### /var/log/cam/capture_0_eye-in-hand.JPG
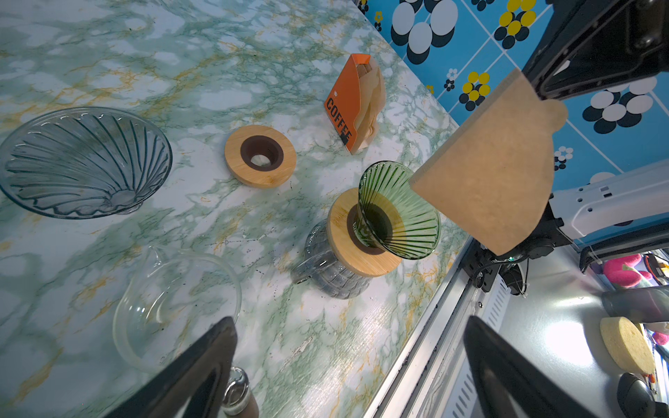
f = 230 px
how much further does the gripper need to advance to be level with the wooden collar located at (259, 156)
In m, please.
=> 0.298m
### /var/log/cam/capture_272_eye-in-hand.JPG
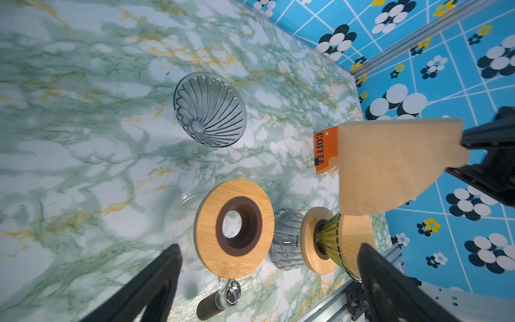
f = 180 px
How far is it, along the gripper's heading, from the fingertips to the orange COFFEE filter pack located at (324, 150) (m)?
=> 0.382m
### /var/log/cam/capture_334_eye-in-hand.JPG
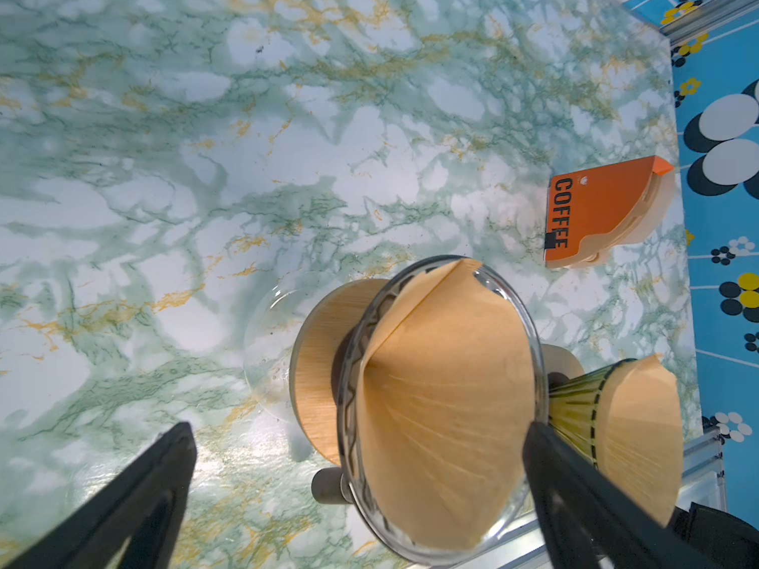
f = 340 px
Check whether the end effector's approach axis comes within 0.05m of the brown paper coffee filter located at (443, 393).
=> Nope
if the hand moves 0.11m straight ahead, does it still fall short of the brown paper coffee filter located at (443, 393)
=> Nope
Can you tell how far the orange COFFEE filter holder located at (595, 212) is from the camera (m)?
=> 0.406m
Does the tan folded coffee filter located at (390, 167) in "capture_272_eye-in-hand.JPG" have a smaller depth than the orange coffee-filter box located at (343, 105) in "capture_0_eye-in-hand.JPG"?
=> Yep
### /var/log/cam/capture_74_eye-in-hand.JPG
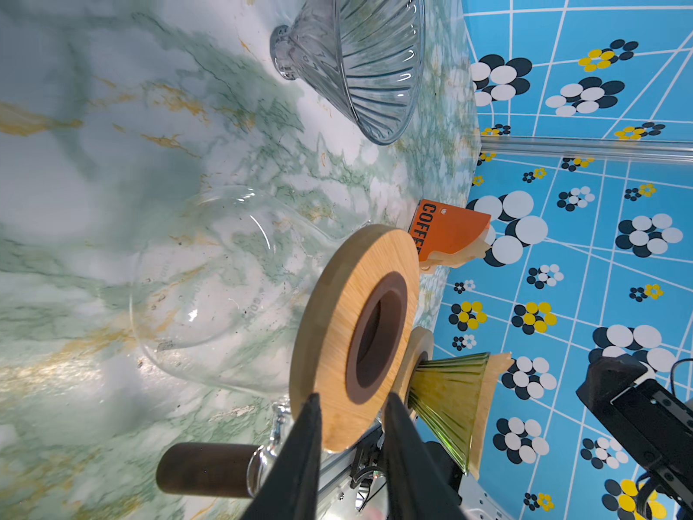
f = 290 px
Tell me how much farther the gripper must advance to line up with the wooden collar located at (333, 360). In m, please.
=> 0.018m
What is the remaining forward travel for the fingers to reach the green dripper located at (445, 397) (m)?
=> 0.099m
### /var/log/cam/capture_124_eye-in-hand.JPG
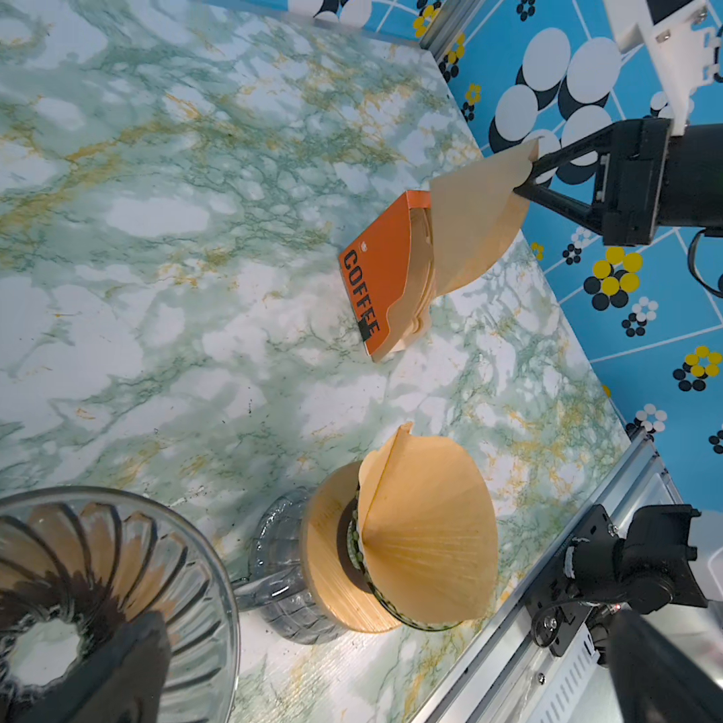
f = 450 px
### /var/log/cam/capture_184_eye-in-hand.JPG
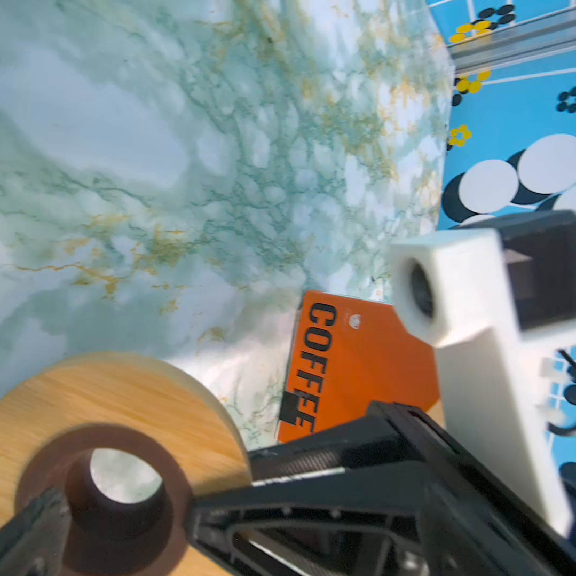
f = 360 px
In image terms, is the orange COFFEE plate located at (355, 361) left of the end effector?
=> Nope
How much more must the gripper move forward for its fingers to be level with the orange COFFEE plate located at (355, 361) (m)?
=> 0.141m
